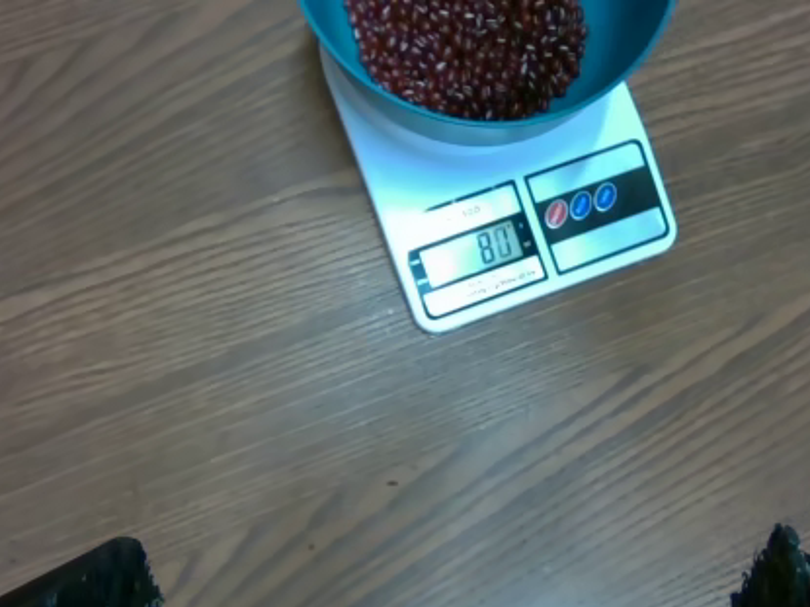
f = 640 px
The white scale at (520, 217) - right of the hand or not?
Yes.
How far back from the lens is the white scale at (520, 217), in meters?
0.337 m.
